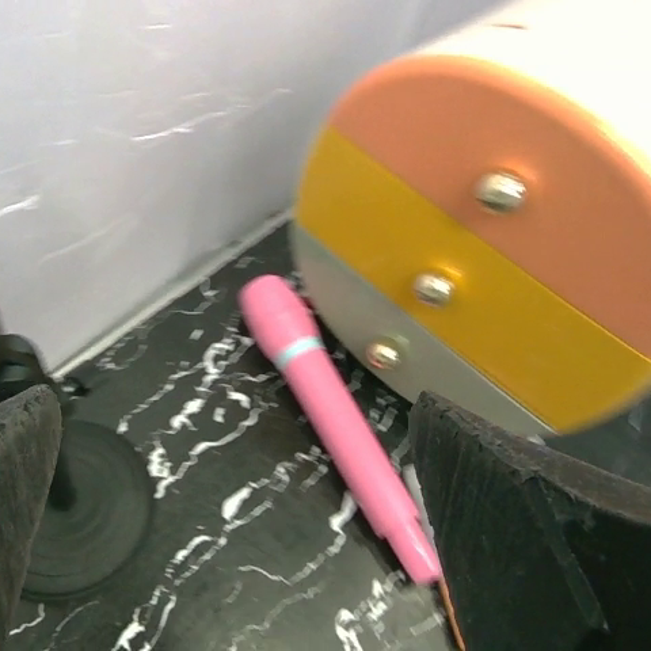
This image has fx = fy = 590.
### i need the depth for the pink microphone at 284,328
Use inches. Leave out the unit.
16.7

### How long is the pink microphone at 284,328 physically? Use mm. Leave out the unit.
238

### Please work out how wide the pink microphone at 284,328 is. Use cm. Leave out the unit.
3.2

